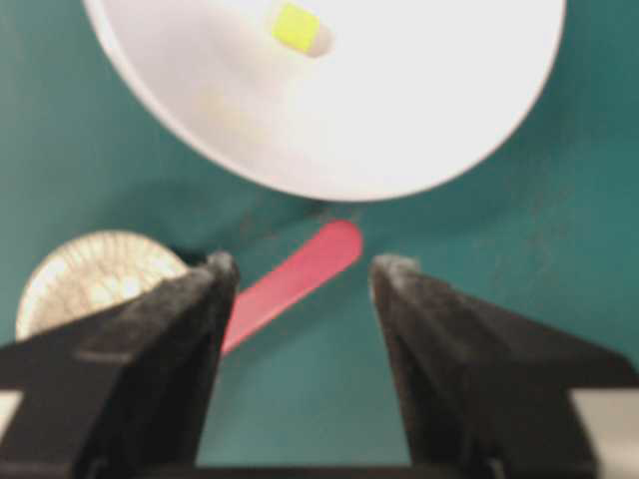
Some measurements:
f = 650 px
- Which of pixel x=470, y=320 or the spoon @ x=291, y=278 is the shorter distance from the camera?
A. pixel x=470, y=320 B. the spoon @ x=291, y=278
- A
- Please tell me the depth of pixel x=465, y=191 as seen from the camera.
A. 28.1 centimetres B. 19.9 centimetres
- A
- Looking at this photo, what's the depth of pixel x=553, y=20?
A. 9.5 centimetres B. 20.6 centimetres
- B
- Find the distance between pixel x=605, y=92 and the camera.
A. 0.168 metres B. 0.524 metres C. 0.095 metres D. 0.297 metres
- D
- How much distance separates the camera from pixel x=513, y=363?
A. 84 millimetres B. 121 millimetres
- A
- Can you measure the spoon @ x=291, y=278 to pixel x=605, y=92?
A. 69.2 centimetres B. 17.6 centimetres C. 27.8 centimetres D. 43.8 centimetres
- B
